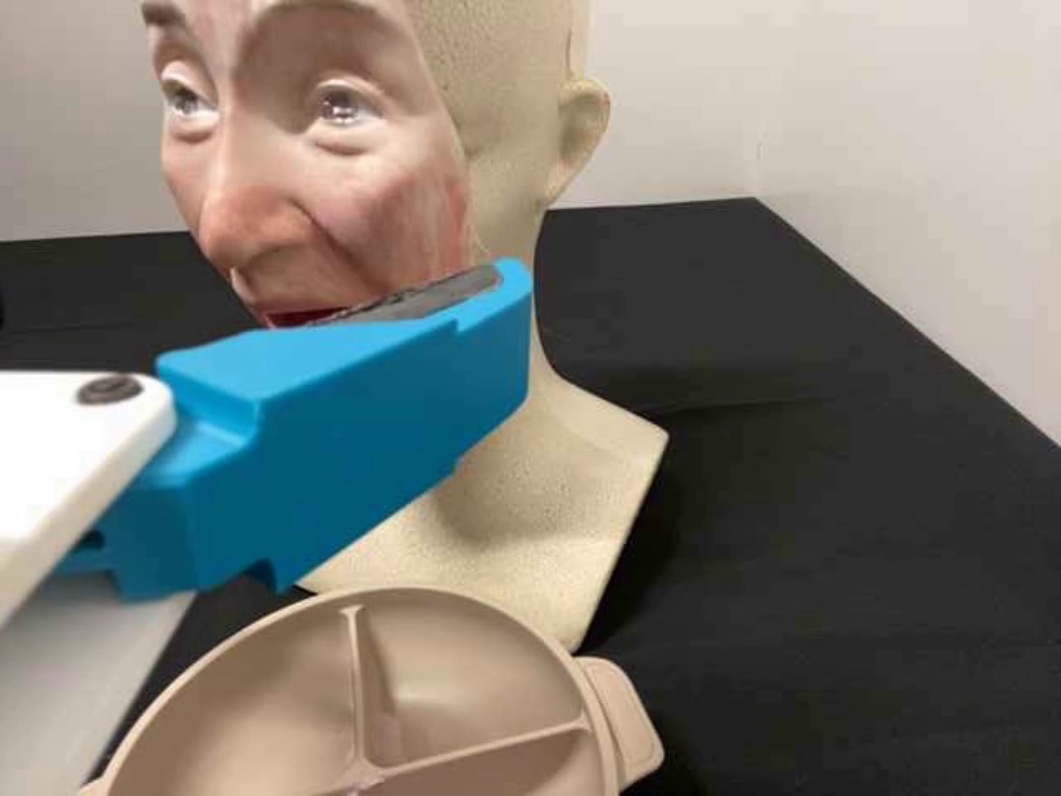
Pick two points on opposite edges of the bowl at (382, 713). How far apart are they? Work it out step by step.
Physical span ≈ 18.0 cm
Opposite edges: (164, 691), (634, 691)
Span in the image = 634 − 164 = 470 px
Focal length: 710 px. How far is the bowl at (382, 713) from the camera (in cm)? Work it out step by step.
Distance from the camera = focal length × physical span / span in the image = 710 × 18.0 / 470 = 27.2 cm
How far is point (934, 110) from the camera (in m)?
0.571
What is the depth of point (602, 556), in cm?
33.9
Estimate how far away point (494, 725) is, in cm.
29.9
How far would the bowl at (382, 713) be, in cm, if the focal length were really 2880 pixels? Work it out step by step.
Distance from the camera = focal length × physical span / span in the image = 2880 × 18.0 / 470 = 110.3 cm
